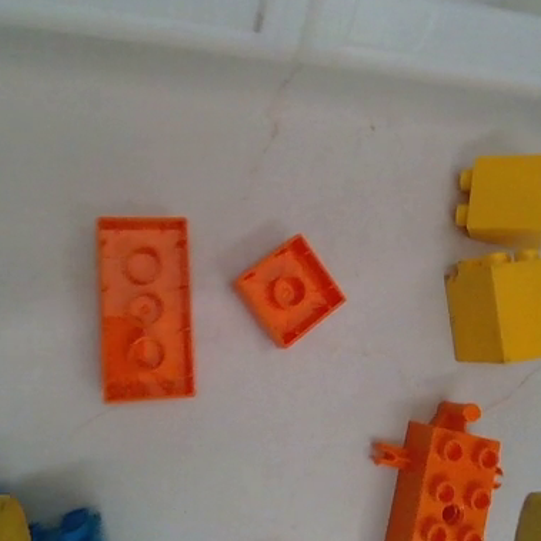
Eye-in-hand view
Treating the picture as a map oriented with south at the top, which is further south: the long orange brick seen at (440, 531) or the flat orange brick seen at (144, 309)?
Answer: the flat orange brick
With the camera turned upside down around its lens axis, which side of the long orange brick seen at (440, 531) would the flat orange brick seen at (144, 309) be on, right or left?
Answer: right
